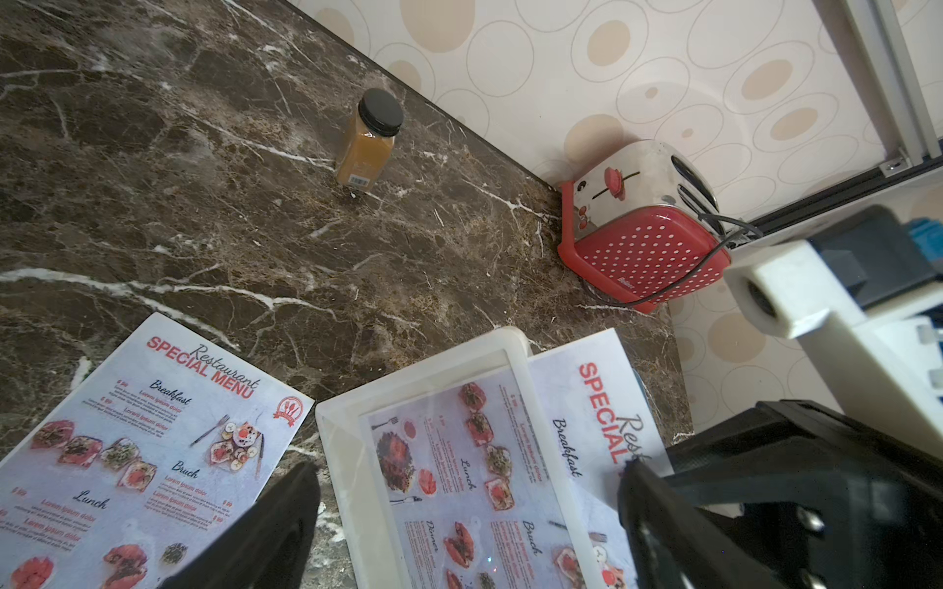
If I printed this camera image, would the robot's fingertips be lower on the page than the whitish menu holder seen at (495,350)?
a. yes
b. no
a

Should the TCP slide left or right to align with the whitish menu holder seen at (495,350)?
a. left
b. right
b

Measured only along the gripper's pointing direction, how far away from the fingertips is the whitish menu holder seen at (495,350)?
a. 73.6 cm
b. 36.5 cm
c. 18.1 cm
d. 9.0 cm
d

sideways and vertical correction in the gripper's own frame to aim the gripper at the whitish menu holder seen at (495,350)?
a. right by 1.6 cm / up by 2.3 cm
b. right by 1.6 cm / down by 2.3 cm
b

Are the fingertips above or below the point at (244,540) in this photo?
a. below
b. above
b

